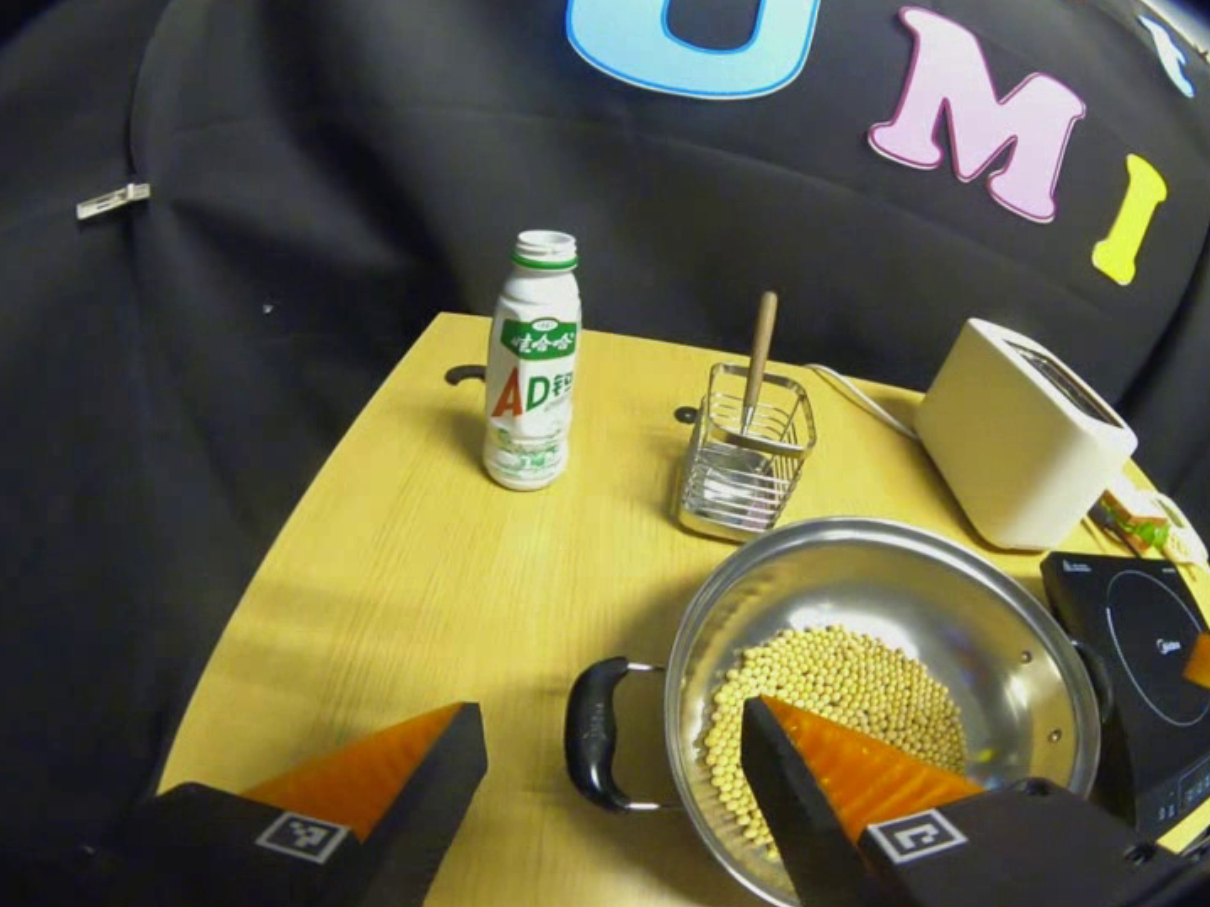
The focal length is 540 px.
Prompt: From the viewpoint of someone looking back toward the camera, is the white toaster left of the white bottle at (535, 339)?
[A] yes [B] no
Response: A

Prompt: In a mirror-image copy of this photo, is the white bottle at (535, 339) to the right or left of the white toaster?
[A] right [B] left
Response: A

